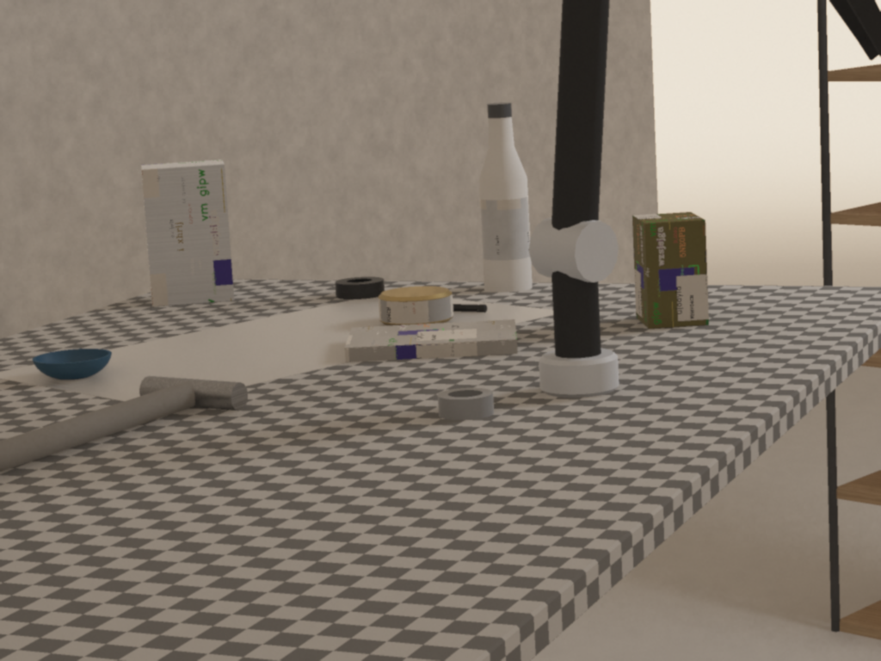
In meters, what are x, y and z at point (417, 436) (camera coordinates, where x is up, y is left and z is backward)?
(-0.093, 0.020, -1.819)

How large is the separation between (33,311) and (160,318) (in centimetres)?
327.9

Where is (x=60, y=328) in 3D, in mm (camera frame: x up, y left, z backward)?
(3, 455, -2496)

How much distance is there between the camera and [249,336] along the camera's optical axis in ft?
7.75

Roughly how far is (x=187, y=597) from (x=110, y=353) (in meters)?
0.83

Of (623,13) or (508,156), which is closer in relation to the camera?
(508,156)

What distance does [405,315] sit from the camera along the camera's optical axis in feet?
7.75

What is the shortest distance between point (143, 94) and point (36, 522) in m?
4.43

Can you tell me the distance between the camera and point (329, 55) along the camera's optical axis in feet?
21.11

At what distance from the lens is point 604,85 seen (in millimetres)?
1933

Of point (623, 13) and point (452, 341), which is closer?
point (452, 341)

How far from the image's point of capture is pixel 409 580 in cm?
139.6

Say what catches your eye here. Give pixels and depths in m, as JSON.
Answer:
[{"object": "book", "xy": [431, 341], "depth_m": 2.188}]

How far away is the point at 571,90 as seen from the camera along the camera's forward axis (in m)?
1.92

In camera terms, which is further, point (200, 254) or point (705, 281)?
point (200, 254)

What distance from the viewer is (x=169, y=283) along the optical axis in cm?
261.6

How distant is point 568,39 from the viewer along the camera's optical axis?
6.299 feet

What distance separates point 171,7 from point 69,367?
3970 millimetres
